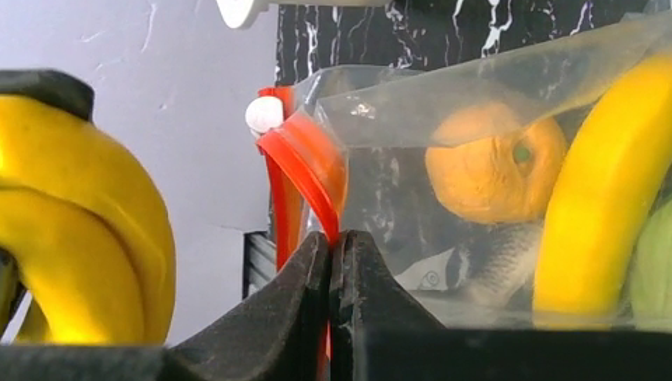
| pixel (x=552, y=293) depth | 0.254 meters |
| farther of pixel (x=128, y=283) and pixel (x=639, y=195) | pixel (x=639, y=195) |
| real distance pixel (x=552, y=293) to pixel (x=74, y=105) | 0.195 meters |
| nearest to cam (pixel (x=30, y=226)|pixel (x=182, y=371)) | pixel (x=182, y=371) |
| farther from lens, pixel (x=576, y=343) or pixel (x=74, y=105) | pixel (x=74, y=105) |
